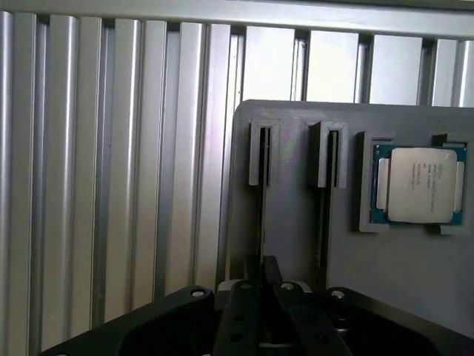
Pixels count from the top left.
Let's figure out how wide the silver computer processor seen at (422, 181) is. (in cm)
3.8
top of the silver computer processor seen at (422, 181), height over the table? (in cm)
2.2
